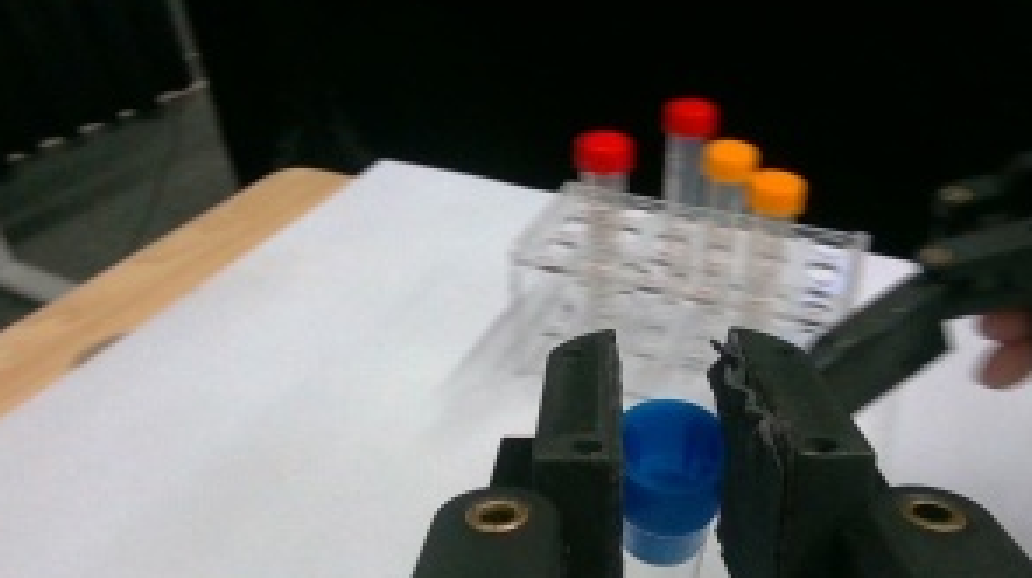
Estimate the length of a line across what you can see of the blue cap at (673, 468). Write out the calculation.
Actual size ≈ 2.1 cm
Endpoints: (673, 401), (673, 562)
Apparent size = 562 − 401 = 161 px
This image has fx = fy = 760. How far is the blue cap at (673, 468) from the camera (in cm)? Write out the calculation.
Distance = focal length × actual size / apparent size = 760 × 2.1 / 161 = 9.9 cm
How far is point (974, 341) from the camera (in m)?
0.424
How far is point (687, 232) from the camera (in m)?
0.365
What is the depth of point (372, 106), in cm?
132.7
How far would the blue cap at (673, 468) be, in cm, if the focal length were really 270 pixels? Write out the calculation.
Distance = focal length × actual size / apparent size = 270 × 2.1 / 161 = 3.5 cm
